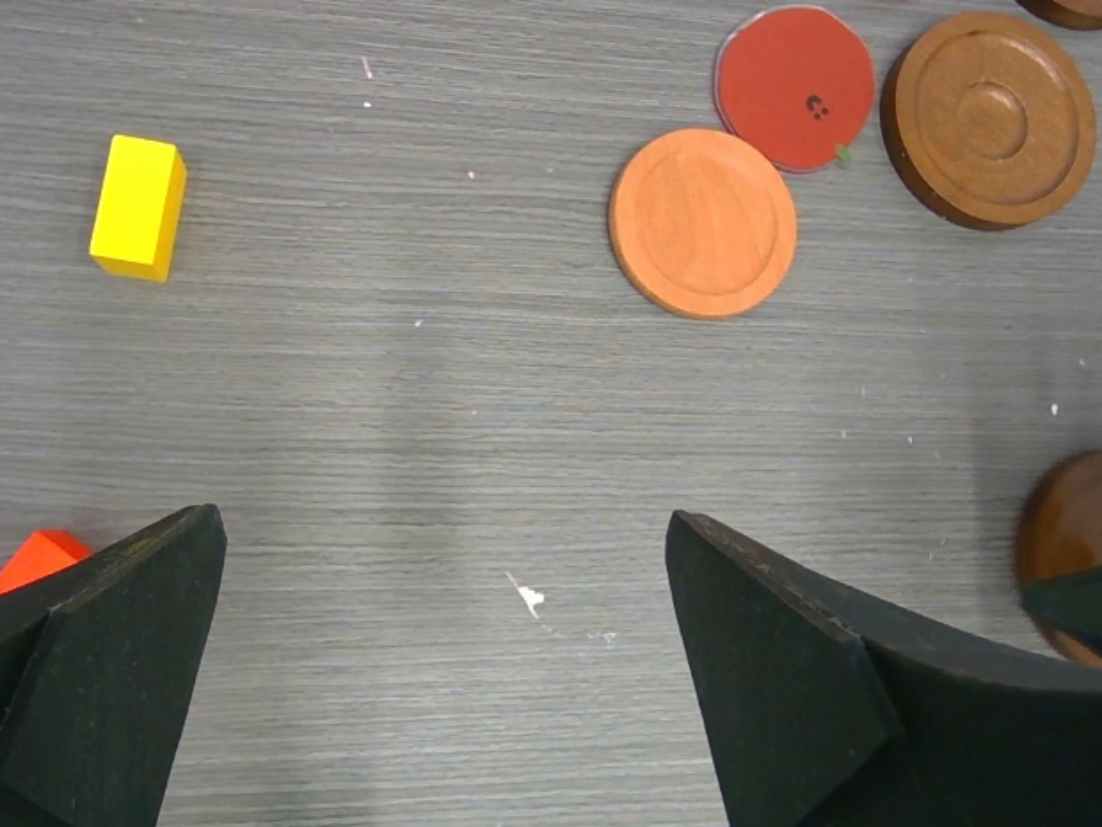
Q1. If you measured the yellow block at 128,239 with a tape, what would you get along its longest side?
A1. Approx. 5.3 cm.

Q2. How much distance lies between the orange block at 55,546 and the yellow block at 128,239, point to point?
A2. Approx. 12.1 cm.

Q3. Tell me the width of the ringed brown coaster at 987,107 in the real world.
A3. Approx. 10.9 cm.

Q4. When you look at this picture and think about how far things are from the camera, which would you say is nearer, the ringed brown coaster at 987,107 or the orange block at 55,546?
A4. The orange block.

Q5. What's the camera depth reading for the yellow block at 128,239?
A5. Approx. 29.8 cm.

